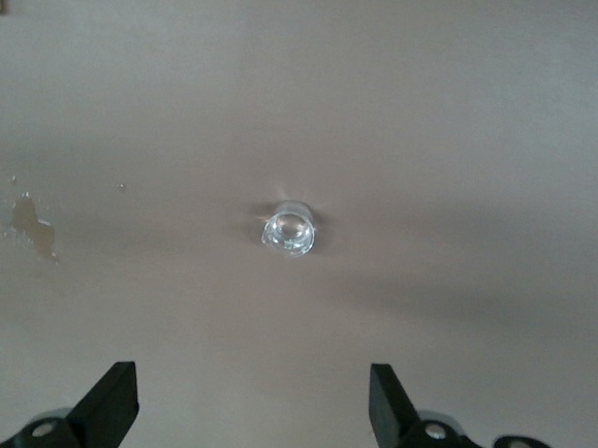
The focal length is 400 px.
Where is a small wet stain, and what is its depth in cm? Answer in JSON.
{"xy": [32, 221], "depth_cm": 47.1}
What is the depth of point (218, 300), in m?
0.480
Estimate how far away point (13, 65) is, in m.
0.421
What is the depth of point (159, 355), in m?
0.510
